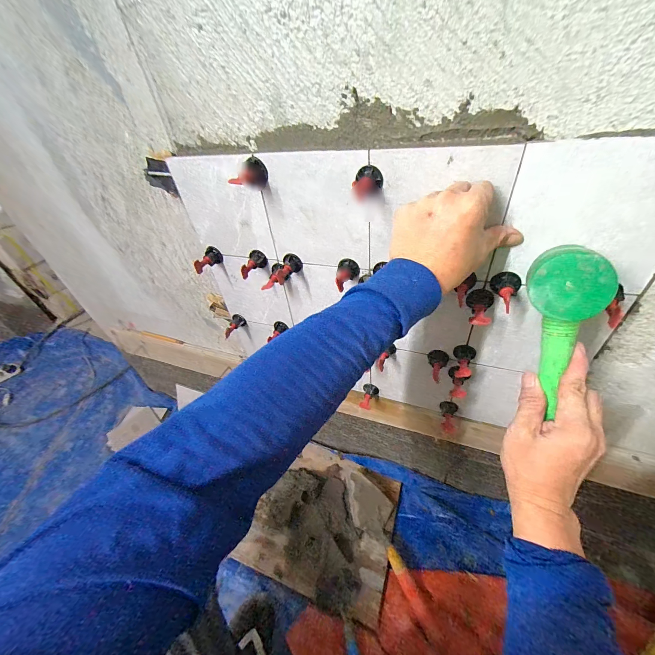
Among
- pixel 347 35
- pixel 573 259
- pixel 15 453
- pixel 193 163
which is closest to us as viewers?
pixel 573 259

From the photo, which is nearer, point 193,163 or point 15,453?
point 193,163

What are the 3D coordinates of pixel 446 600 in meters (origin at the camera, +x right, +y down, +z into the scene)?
(0.258, 0.591, 0.625)

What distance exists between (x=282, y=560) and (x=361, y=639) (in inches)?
9.08

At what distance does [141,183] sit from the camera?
49.4 centimetres

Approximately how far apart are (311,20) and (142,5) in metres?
0.205

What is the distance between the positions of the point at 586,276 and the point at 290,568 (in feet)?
2.741

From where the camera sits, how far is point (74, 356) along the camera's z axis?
1484mm

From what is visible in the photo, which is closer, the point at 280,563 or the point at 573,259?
the point at 573,259

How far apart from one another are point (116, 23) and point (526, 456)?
26.03 inches

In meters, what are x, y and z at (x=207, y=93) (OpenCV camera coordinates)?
(-0.148, -0.290, 0.358)

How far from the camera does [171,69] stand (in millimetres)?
354

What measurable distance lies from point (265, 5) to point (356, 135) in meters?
0.142

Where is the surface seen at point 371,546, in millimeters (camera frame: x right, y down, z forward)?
(112, 552, 728)

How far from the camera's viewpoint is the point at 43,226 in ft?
2.393

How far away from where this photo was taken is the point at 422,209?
10.88 inches

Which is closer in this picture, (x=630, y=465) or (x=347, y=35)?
(x=347, y=35)

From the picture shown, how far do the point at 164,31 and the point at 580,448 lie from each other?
0.612 meters

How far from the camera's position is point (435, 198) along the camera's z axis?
0.271m

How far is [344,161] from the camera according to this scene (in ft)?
1.098

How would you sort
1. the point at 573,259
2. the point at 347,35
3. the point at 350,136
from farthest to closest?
the point at 350,136 > the point at 347,35 > the point at 573,259

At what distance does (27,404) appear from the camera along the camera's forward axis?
1278 millimetres

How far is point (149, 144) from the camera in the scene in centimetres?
43.7
